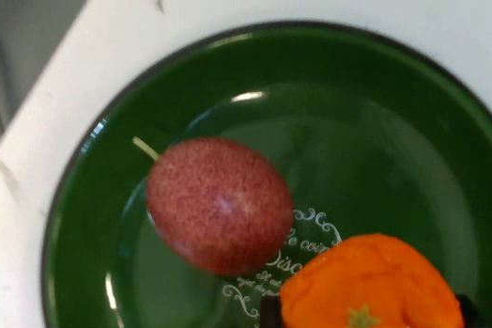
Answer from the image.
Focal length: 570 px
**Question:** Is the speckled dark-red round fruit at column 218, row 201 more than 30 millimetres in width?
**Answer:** yes

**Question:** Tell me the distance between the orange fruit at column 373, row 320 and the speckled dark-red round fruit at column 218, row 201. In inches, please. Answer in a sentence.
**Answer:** The actual distance between the orange fruit at column 373, row 320 and the speckled dark-red round fruit at column 218, row 201 is close to 3.6 inches.

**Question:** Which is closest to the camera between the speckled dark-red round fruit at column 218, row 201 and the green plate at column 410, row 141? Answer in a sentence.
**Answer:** Between the green plate at column 410, row 141 and the speckled dark-red round fruit at column 218, row 201, the nearer to the camera turns out to be the speckled dark-red round fruit.

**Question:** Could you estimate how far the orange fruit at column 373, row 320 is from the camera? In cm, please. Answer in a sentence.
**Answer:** Relative to the camera, the orange fruit at column 373, row 320 sits at a depth of 15.6 centimetres.

